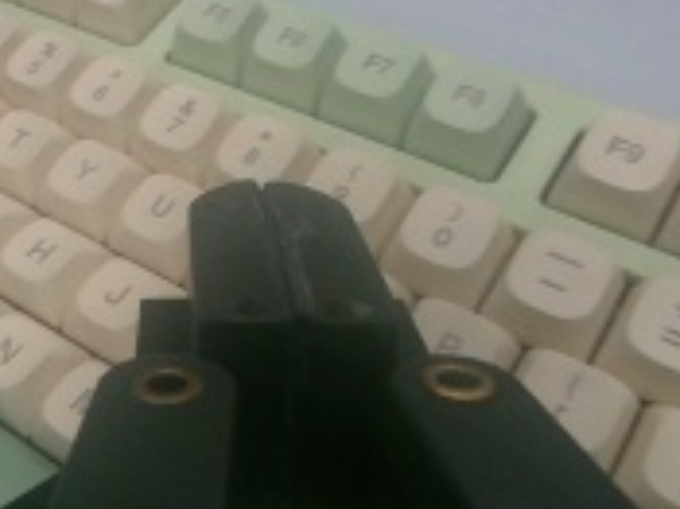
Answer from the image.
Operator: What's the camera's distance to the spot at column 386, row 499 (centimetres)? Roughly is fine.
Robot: 8
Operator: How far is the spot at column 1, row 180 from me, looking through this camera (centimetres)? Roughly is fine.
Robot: 16
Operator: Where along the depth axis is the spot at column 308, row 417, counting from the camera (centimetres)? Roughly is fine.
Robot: 8
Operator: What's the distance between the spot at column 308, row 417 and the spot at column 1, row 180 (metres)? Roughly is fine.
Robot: 0.11
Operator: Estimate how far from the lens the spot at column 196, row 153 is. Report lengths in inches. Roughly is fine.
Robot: 6
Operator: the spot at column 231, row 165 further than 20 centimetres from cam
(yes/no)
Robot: no
